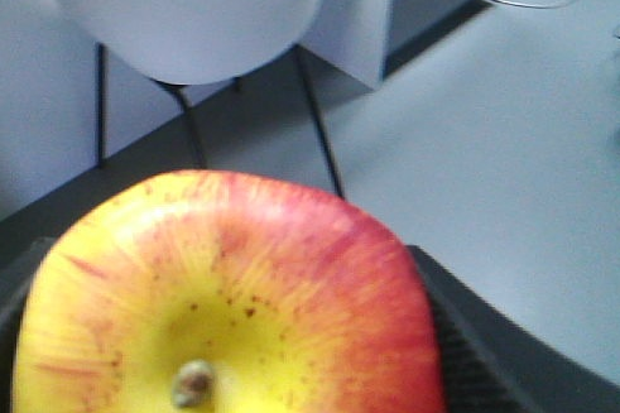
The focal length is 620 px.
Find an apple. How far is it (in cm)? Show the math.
Position in the image: (232, 329)
Edge pixels: (24, 312), (429, 312)
Span in pixels = 429 - 24 = 405 px
Physical span ≈ 5.9 cm
Depth = focal length · physical span / span in pixels = 620 · 5.9 / 405 = 9.0 cm
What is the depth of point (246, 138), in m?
1.704
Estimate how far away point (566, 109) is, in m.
1.711
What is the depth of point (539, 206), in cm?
148.6
